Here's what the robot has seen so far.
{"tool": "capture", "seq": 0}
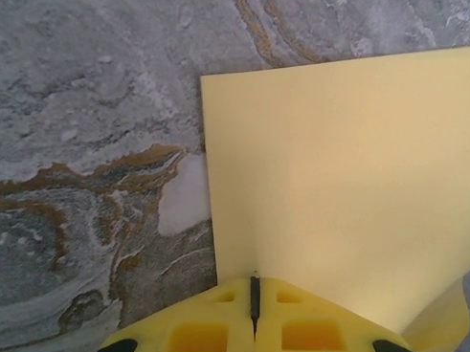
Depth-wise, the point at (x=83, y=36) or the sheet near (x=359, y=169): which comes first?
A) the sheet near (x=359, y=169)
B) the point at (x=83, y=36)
B)

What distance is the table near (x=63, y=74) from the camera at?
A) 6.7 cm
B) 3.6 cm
A)

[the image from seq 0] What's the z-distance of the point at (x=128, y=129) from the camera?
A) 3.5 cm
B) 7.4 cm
B)

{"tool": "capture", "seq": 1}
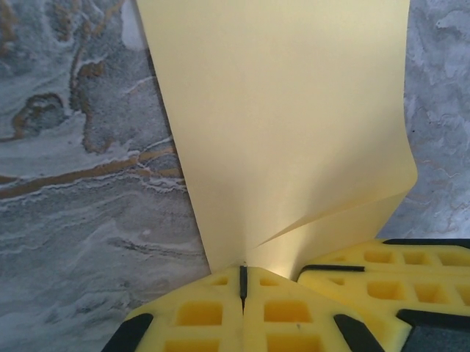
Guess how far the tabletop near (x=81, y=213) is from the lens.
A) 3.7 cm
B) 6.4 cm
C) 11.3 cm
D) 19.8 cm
B)

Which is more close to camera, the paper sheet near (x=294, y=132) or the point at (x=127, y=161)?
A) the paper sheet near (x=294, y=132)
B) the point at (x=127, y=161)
B)

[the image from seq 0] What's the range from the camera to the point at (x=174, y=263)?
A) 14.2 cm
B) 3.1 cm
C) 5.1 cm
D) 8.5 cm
D)

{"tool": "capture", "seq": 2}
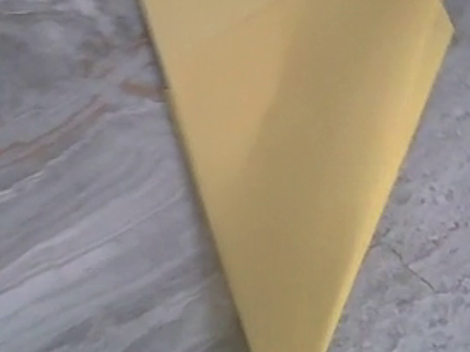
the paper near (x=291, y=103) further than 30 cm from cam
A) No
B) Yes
A)

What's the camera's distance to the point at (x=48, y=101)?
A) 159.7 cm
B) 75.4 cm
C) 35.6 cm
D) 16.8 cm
D)

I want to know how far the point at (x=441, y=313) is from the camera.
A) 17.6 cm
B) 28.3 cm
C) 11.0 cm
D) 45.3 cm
A)

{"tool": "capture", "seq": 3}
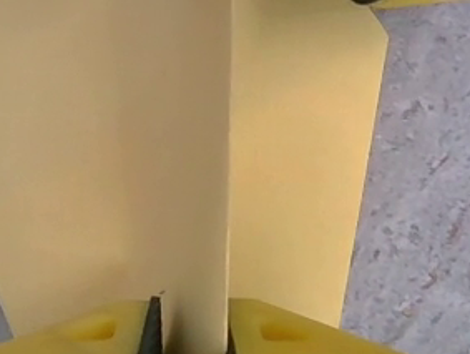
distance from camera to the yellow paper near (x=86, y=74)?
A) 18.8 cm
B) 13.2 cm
B)

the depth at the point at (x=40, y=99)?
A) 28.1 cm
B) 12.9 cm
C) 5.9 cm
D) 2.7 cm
B)

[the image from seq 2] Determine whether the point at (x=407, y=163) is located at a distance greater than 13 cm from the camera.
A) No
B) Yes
B)

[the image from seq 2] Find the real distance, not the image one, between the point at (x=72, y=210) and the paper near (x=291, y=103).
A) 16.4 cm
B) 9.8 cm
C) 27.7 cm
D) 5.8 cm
D)

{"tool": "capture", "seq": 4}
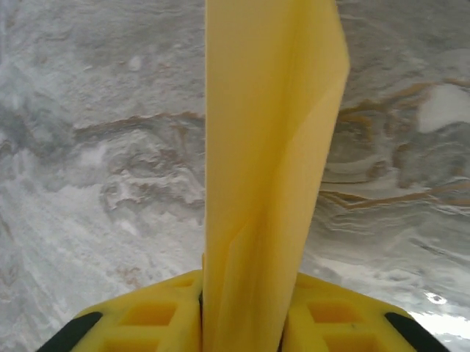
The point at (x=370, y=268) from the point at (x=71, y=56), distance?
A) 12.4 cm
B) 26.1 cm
B)

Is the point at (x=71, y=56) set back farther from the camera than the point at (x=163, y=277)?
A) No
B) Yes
B)

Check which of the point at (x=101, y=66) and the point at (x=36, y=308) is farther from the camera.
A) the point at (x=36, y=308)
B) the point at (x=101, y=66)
A)

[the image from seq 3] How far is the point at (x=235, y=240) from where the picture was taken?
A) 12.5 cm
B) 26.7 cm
A)

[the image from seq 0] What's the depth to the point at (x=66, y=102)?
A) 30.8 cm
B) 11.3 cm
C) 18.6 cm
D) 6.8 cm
D)

